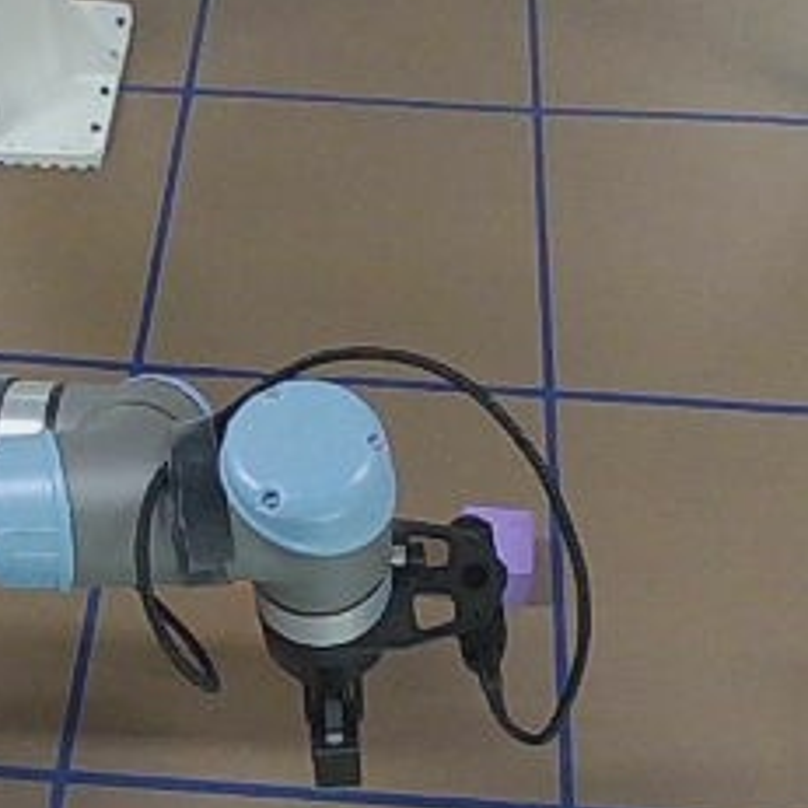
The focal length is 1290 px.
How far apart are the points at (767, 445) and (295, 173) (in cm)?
56.4
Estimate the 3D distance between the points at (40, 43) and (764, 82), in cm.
82.1
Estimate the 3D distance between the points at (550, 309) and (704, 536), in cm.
28.3
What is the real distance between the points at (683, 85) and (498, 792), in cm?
87.8
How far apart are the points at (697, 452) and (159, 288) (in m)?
0.549
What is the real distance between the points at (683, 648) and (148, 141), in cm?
78.1
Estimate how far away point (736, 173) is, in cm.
140.7
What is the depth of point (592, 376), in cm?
125.1
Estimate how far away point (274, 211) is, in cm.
137.2
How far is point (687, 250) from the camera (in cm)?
134.2
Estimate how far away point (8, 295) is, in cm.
130.2
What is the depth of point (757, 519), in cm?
115.2
